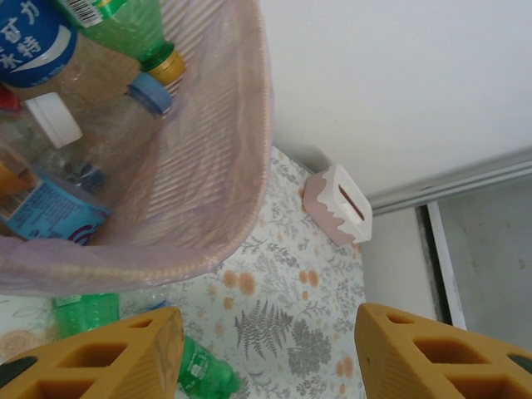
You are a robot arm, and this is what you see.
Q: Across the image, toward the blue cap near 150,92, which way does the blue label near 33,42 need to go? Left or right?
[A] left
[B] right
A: [B]
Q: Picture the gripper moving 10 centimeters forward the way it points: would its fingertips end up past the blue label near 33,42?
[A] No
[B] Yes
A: [A]
